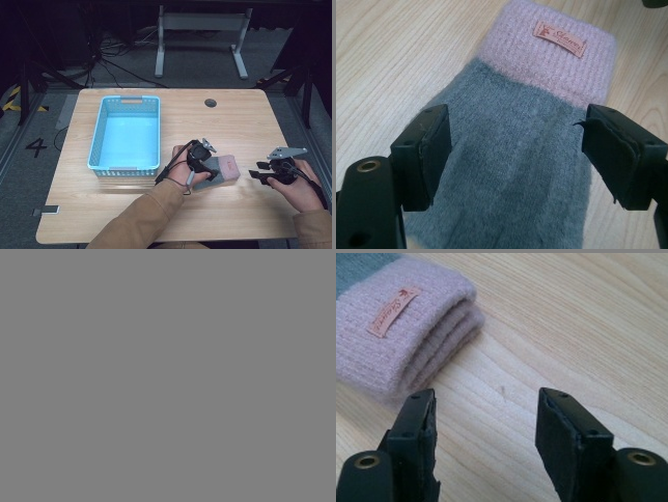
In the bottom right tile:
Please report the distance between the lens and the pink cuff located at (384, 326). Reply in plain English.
Measured from the camera, the pink cuff located at (384, 326) is 0.133m away.
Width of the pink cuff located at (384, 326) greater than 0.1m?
nope
